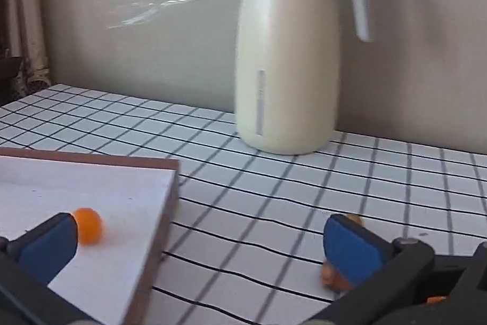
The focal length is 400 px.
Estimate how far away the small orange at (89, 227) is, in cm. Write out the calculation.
Actual span ~ 3.3 cm
Edges: (84, 207), (93, 244)
Span in the image = sqrt((93 - 84)**2 + (244 - 207)**2) = 38 px
Distance = focal length * actual span / span in the image = 400 * 3.3 / 38 = 34.7 cm
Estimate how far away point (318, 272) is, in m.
0.302
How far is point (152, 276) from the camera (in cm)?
29.4
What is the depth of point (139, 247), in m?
0.336
